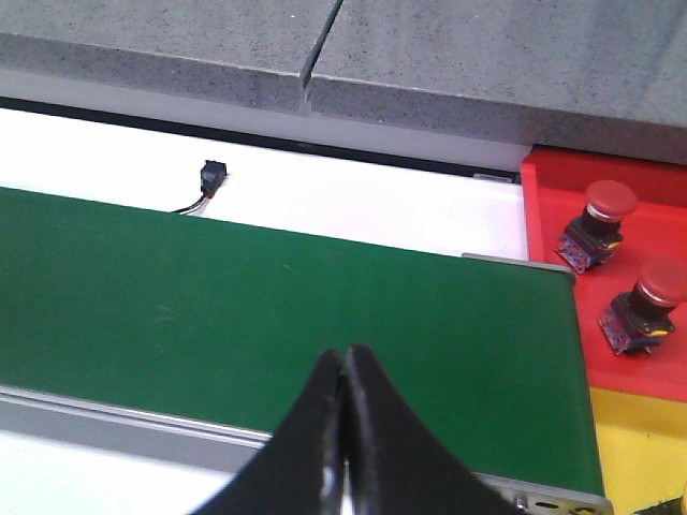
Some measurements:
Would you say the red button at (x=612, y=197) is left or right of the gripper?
right
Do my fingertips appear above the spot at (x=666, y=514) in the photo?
yes
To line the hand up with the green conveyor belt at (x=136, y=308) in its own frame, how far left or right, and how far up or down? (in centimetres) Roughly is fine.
left 13, then down 8
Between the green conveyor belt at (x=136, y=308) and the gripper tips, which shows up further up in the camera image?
the green conveyor belt at (x=136, y=308)
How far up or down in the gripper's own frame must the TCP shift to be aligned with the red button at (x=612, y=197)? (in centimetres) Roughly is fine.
down 4
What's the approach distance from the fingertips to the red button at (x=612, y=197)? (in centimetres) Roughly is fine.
30
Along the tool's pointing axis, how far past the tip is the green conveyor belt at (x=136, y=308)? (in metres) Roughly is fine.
0.20
